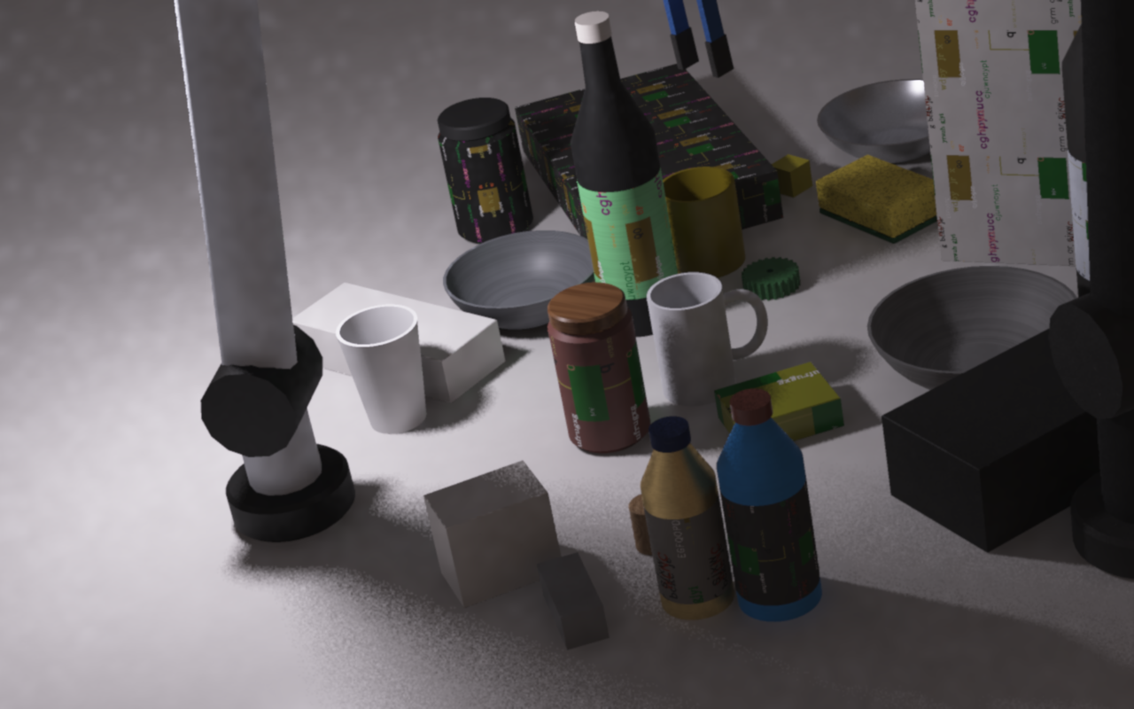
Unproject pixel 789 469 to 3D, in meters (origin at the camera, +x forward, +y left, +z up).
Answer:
(1.780, -0.162, -0.084)

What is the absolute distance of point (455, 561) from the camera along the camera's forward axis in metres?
1.896

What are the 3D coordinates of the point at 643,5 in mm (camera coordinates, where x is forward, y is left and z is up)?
(2933, -92, 419)

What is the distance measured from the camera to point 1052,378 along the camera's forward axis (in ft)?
6.301

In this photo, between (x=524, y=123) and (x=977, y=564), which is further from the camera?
(x=524, y=123)

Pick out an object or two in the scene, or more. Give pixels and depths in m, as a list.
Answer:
- bowl (518,276): 2.359 m
- box (992,447): 1.852 m

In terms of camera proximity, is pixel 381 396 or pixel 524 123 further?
pixel 524 123

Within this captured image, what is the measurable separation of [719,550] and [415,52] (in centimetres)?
123.7

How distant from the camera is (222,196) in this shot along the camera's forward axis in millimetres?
1900

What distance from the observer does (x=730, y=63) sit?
1791mm

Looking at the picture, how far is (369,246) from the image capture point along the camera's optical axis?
2.496 meters

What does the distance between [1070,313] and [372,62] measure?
1.357 metres

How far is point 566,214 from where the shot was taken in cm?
247.9

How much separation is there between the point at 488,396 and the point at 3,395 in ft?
1.630

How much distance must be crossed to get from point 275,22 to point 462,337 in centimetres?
101.0

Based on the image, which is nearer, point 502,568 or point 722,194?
point 502,568

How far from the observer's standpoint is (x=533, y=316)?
7.378ft

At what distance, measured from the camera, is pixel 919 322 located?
2.136m
